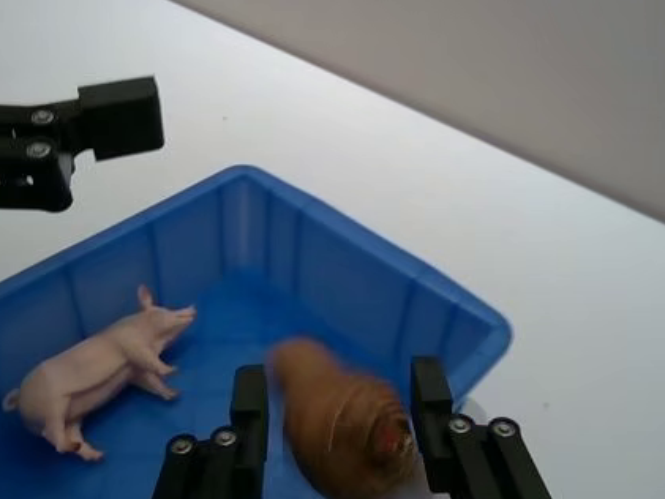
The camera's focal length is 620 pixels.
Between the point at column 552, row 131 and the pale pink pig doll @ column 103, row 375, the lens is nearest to the pale pink pig doll @ column 103, row 375.
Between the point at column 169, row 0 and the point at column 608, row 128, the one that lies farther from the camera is the point at column 169, row 0.
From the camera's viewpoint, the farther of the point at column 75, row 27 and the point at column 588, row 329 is the point at column 75, row 27.
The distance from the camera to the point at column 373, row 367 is 33.9 centimetres.
